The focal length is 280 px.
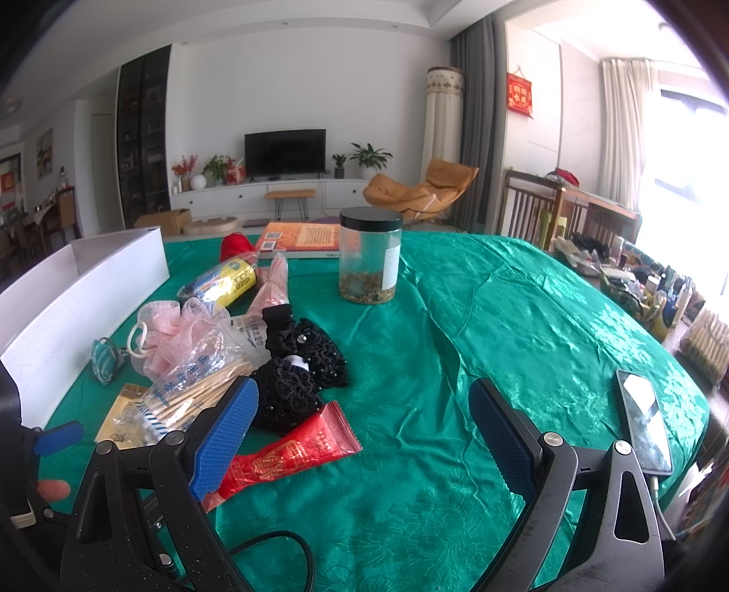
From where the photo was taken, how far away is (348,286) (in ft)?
1.209

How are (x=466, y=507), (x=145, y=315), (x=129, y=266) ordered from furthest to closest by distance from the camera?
(x=129, y=266)
(x=145, y=315)
(x=466, y=507)

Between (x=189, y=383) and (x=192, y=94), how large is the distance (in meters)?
3.341

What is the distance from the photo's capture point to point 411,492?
6.20 inches

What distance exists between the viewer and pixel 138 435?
138mm

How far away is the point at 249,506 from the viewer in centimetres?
14.0

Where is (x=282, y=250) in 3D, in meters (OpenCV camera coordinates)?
(-0.140, -0.093, 0.488)

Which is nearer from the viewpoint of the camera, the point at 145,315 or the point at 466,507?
the point at 466,507

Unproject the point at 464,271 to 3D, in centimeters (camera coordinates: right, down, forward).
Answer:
(18.9, -5.4, 48.0)

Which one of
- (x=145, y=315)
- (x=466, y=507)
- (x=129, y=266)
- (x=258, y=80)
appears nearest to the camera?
(x=466, y=507)

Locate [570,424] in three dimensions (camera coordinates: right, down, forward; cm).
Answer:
(19.9, 11.6, 19.2)

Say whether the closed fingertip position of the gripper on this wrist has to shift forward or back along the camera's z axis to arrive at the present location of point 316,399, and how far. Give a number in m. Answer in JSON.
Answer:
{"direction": "forward", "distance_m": 0.080}

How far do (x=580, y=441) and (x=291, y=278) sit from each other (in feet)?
1.431

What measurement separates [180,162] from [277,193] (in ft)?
4.222

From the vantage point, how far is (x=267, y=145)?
96.86 inches

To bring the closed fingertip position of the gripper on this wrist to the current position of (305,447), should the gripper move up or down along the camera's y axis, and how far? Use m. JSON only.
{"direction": "down", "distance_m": 0.062}

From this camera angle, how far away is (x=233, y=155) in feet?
8.058

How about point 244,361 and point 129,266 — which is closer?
point 244,361

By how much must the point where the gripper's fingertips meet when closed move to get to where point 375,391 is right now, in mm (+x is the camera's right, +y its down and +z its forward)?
(13, 44, 112)

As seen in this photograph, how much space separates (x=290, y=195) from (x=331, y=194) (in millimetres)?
435

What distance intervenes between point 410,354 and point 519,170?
2.573m

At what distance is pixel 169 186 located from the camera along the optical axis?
7.750ft

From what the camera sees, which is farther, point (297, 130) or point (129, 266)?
point (297, 130)

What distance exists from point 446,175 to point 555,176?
98.2 cm

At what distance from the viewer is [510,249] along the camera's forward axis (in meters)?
0.624

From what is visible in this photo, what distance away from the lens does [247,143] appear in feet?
7.915

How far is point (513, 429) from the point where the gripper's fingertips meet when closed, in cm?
7.5
